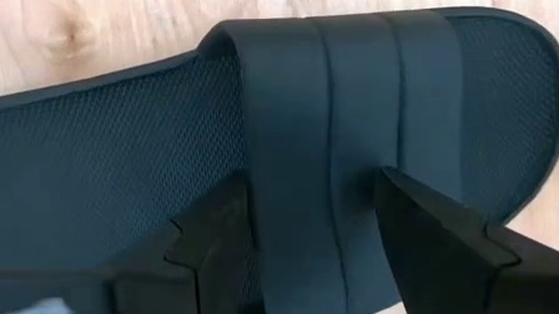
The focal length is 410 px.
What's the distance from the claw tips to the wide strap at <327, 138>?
about 0.014 m
